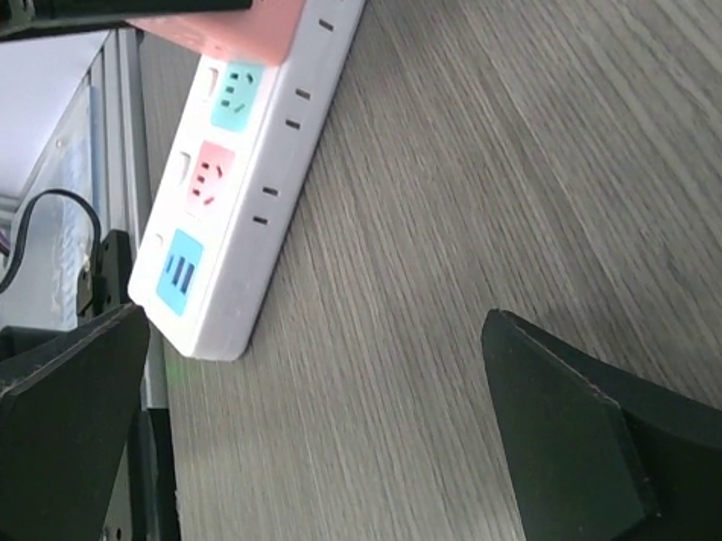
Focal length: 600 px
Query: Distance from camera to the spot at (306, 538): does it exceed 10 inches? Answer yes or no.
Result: no
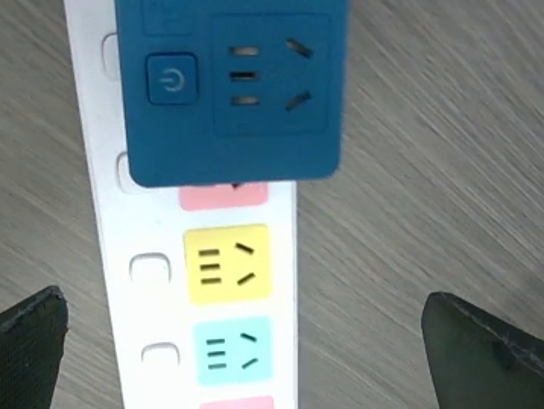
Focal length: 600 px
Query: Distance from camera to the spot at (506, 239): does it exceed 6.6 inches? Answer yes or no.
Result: yes
